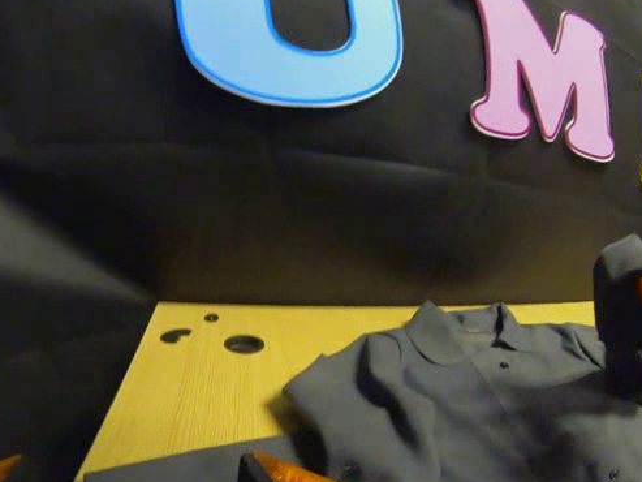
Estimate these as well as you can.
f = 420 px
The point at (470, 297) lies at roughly 28.7 inches from the camera.
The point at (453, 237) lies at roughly 25.7 inches from the camera.
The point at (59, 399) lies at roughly 19.6 inches from the camera.
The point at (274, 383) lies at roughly 17.7 inches from the camera.
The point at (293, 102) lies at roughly 19.3 inches from the camera.
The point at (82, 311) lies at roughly 20.9 inches from the camera.
